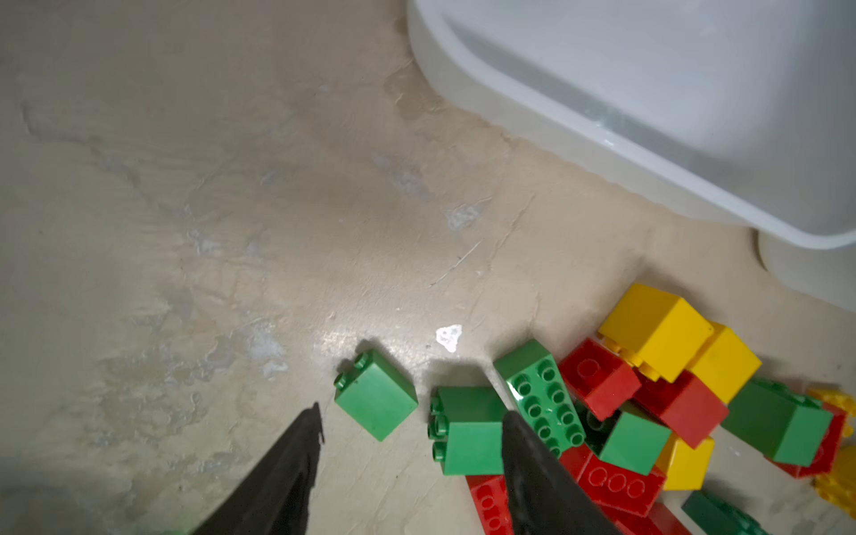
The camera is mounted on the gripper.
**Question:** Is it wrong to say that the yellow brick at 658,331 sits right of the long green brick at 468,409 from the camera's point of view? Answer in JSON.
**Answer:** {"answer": "no"}

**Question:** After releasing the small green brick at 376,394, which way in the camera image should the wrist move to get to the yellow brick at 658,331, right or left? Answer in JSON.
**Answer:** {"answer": "right"}

